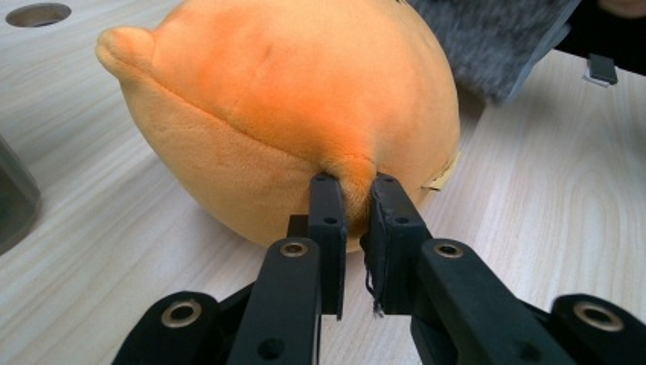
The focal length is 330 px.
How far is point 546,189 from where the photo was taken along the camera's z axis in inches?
7.98

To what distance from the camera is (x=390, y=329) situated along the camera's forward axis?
0.471 ft

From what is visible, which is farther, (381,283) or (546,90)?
(546,90)

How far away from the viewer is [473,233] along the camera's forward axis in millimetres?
178

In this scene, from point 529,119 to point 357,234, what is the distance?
22.2 cm

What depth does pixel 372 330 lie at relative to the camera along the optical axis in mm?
143

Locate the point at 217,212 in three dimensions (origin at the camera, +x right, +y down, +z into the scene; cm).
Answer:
(-3.6, 1.0, 11.1)

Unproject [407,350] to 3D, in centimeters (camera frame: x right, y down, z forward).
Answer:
(3.5, 7.1, 13.8)

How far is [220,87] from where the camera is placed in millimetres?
89

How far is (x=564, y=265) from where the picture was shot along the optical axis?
0.554 feet

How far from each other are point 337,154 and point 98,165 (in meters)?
0.168

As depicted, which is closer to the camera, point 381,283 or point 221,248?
point 381,283

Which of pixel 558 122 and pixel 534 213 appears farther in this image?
pixel 558 122

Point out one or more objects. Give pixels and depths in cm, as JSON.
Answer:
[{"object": "orange plush", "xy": [305, 99], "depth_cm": 8.7}]

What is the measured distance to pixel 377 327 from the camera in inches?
5.66

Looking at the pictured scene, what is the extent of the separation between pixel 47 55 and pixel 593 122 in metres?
0.424

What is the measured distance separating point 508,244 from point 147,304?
0.587ft

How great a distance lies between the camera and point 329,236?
0.240 feet
